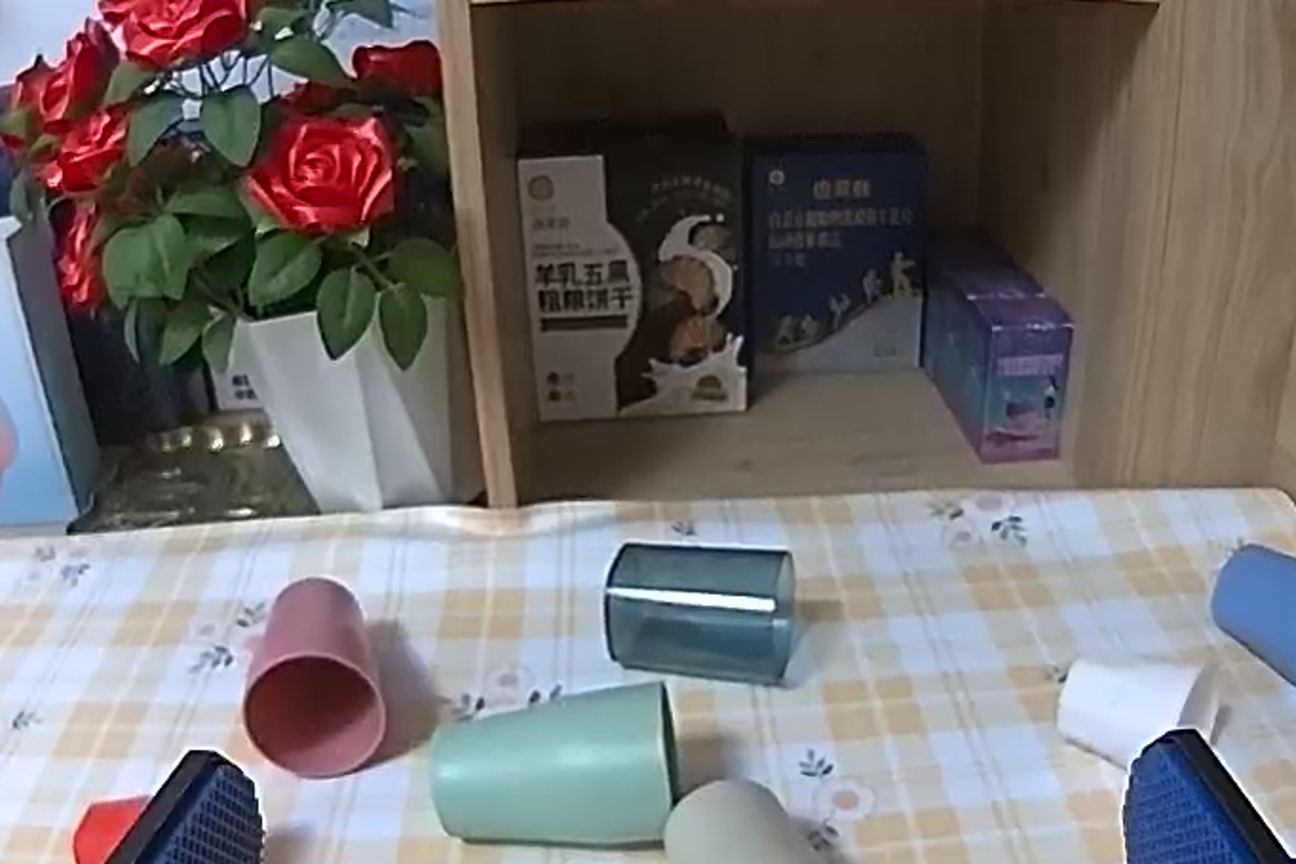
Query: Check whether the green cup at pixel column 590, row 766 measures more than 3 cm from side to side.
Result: yes
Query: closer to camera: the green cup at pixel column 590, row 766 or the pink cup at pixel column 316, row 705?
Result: green cup
